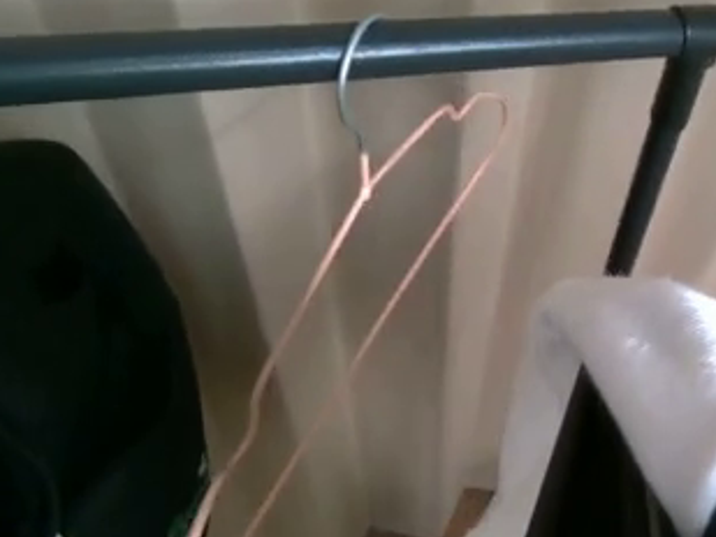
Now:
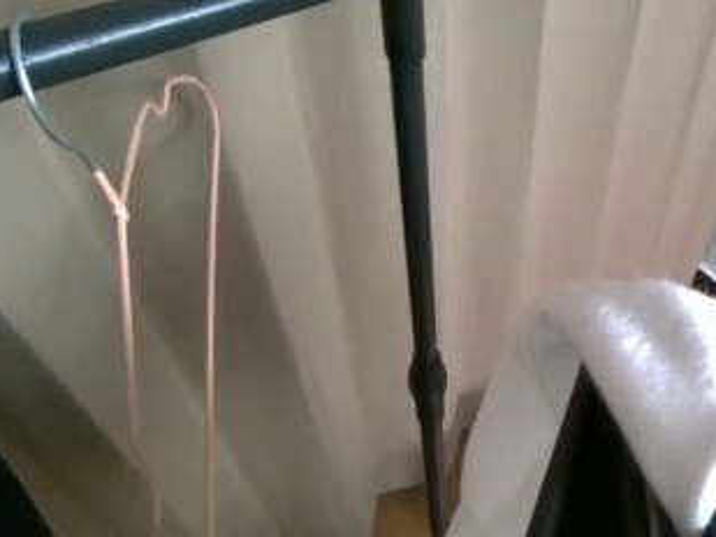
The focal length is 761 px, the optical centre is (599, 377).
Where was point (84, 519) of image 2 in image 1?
[219, 438]
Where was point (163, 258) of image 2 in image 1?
[371, 231]
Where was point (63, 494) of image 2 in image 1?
[212, 410]
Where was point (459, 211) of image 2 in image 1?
[639, 264]
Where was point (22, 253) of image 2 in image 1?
[263, 196]
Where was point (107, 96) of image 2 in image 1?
[381, 81]
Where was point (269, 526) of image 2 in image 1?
[367, 497]
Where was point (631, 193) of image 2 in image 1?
out of view
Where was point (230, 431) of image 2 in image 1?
[367, 400]
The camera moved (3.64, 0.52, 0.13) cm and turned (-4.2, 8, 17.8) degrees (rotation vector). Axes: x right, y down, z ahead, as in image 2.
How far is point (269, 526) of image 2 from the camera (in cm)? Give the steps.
Same point in image 1: (367, 497)
Lens distortion: small
Without the rotation = (367, 497) rotated by (4.2, -8, -17.8) degrees = (293, 530)
Shift in x = 293 − 269 = 24 px
Pixels from centre = 293 − 599 = -306 px
Depth = (focal length × move right − pixels from centre × move ahead) / shift = (761 × 3.64 − (-306) × 0.13) / 24 = (2770.04 − (-39.78)) / 24 = 2809.82 / 24 = 117.1 cm
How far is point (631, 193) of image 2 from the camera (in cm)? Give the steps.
Same point in image 1: out of view, so can't triangulate
Depth ≈ 128.3 cm
